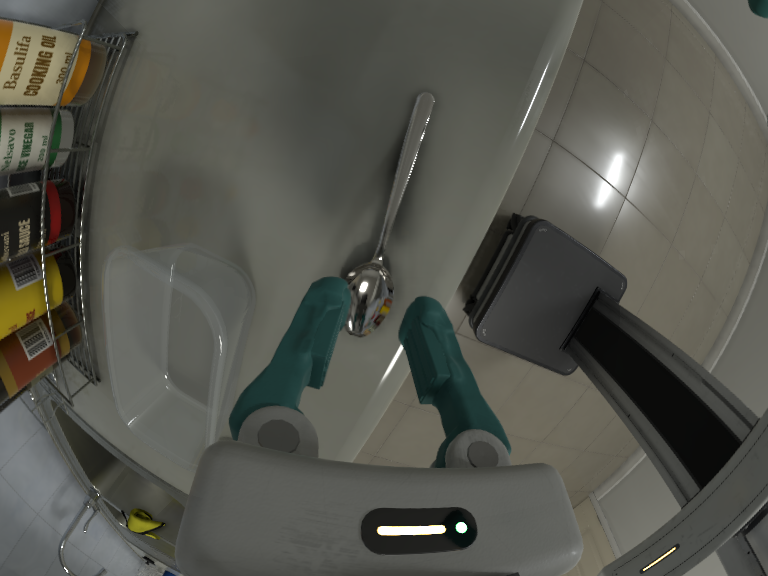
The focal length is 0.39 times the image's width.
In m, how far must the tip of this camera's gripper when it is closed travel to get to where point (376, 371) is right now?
0.08

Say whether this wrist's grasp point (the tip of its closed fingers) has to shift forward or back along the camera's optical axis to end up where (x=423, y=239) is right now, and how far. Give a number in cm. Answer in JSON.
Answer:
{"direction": "forward", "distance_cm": 3.8}

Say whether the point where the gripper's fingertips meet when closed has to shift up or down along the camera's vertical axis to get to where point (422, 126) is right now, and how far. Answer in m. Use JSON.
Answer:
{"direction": "up", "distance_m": 0.092}

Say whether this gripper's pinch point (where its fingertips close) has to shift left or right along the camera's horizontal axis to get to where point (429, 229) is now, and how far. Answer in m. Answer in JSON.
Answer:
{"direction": "right", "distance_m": 0.028}

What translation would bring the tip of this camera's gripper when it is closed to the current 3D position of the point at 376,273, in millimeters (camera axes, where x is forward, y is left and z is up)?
(40, 1, 17)

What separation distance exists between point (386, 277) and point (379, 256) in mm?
15

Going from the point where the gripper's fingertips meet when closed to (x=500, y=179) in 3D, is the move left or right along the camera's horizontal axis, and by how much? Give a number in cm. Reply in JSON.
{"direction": "right", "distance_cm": 6.7}

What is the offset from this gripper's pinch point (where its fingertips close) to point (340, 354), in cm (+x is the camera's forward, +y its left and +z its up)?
(6.5, 2.4, -3.3)

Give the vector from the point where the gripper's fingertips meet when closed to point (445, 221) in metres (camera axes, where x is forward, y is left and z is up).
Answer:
(0.034, -0.036, 0.045)

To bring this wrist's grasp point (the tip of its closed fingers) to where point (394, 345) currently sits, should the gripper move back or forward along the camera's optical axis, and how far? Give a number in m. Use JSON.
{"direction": "forward", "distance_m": 0.060}

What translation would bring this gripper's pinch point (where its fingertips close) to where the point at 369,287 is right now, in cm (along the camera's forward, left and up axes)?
(4.6, 0.5, 1.0)

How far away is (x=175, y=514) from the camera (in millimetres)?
526

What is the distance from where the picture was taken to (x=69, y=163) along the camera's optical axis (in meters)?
0.15

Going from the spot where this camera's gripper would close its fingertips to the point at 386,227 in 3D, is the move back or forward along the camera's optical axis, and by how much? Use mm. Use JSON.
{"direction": "forward", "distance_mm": 24}

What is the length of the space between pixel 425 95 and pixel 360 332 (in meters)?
0.14

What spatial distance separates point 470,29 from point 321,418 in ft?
0.90

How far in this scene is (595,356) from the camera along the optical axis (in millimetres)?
690

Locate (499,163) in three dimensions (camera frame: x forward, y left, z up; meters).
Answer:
(0.145, -0.062, 0.067)

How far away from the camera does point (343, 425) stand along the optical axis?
209 mm

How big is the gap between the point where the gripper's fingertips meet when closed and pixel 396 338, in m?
0.06
